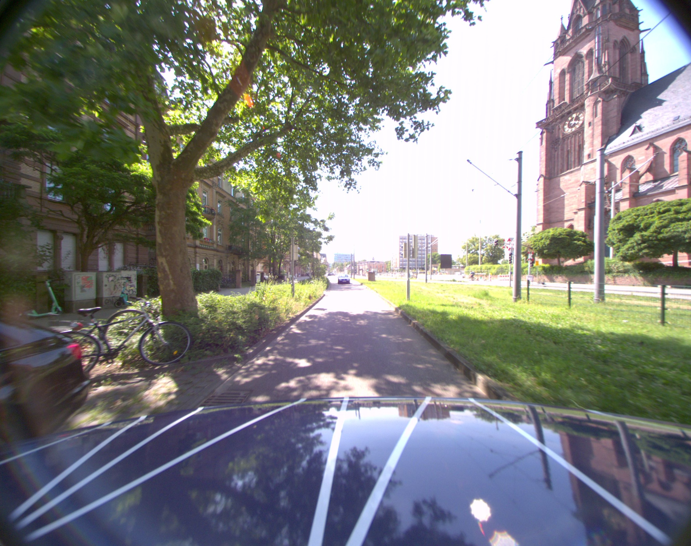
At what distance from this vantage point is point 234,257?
115 feet

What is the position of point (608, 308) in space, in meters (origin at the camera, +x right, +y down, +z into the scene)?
(11.60, 1.47, 10.77)

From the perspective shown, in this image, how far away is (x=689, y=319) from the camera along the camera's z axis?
8237 millimetres

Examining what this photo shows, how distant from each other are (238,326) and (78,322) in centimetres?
234

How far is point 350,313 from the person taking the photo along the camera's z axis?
9912mm

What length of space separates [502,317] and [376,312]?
4.39 meters

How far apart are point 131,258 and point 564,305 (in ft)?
89.4

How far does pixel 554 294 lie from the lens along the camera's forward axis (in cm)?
1749

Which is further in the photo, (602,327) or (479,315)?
(479,315)

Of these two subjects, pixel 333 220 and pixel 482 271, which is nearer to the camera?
pixel 333 220

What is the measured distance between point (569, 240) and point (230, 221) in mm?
44973

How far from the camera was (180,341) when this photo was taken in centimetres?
400

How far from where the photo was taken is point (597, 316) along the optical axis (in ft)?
27.1

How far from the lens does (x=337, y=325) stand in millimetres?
7683

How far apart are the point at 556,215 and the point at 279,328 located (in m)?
61.7

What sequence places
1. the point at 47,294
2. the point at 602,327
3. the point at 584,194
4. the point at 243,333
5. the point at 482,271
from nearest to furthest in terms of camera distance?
the point at 243,333, the point at 602,327, the point at 47,294, the point at 584,194, the point at 482,271

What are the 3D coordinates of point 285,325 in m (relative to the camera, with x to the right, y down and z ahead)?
(-1.82, 1.50, 7.26)

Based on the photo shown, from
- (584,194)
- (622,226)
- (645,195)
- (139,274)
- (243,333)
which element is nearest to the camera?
(243,333)

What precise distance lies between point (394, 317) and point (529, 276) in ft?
106

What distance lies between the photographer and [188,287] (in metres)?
5.50

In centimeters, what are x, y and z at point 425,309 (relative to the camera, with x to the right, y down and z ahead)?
(319, 138, 978)

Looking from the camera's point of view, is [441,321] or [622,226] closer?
[441,321]

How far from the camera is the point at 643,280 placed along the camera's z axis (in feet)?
79.2
